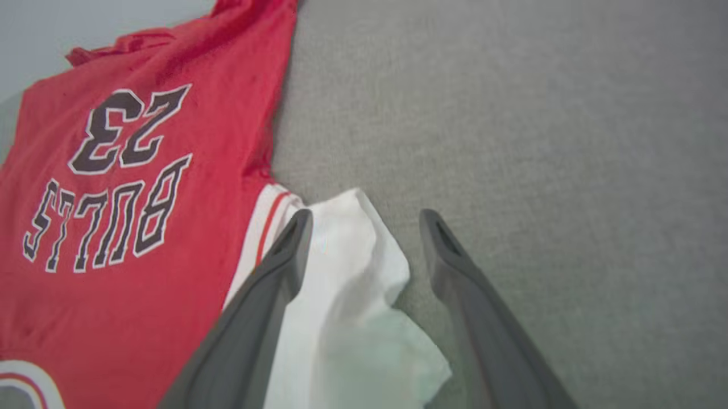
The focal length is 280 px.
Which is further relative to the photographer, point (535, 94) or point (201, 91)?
point (201, 91)

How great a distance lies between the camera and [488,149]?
0.498 ft

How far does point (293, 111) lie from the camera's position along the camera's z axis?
0.633ft

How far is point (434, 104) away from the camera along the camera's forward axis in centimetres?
17.1

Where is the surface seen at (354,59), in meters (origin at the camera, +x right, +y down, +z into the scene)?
(-0.006, -0.104, 0.204)

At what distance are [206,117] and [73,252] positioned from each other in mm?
135

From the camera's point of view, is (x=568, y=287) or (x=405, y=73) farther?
(x=405, y=73)

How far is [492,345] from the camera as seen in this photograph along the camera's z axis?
0.202 feet

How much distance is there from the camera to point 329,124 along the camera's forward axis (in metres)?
0.181

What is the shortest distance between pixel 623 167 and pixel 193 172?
0.252 m

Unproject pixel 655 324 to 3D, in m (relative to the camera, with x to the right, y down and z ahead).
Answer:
(0.121, 0.052, 0.108)

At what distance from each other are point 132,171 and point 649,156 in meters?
0.327

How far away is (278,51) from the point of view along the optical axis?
231 millimetres

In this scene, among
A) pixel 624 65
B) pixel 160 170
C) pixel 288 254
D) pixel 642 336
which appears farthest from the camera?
pixel 160 170

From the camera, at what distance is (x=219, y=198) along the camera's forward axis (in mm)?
174

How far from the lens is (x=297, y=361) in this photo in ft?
0.413

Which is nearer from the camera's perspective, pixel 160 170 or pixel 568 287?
pixel 568 287

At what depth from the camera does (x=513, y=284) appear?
12.5cm

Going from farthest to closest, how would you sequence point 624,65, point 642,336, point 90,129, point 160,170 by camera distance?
1. point 90,129
2. point 160,170
3. point 624,65
4. point 642,336

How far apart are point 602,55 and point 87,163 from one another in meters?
0.390

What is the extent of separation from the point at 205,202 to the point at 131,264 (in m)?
0.062

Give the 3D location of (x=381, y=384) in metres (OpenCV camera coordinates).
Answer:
(0.008, 0.078, 0.115)

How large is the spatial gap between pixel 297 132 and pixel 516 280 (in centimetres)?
15.2
